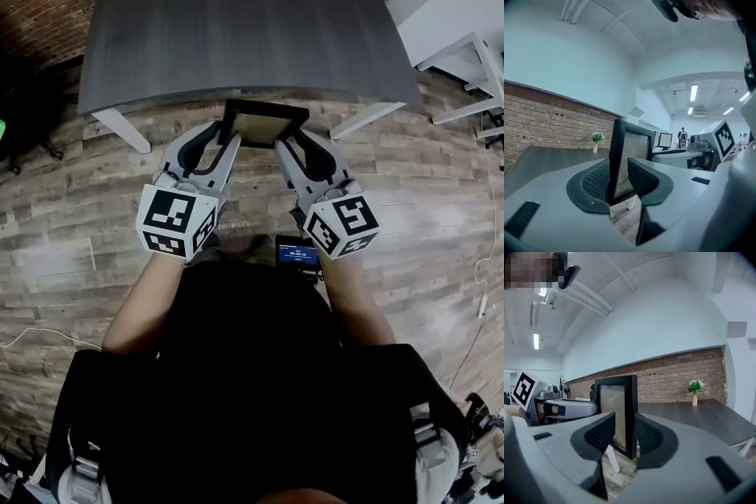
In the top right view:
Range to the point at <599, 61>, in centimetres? 93.2
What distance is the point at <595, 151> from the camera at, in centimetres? 97.2
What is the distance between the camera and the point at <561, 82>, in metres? 0.577
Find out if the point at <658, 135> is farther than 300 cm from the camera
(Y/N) N
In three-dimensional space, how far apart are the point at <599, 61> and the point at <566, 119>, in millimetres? 1077
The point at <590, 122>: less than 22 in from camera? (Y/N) N
